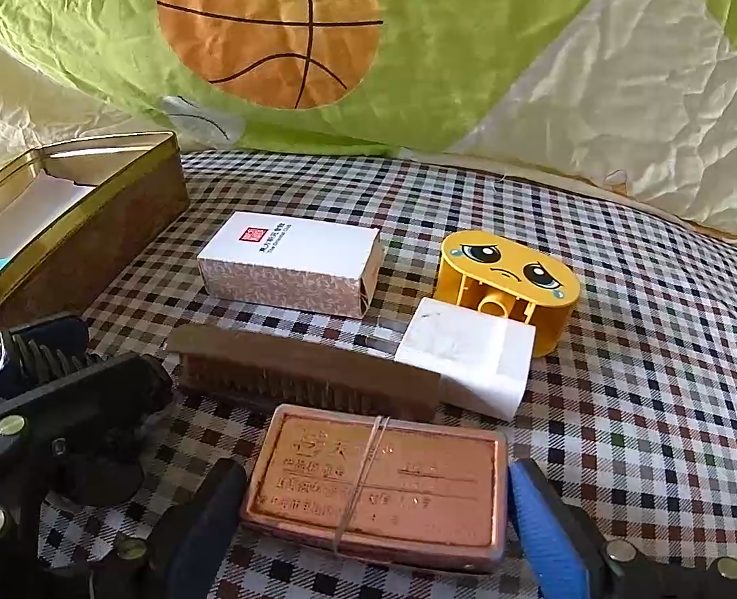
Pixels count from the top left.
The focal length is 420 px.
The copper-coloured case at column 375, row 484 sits ten centimetres from the camera.
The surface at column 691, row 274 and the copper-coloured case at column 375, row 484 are twenty-six centimetres apart.
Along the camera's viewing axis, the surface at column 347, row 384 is thirteen centimetres out.
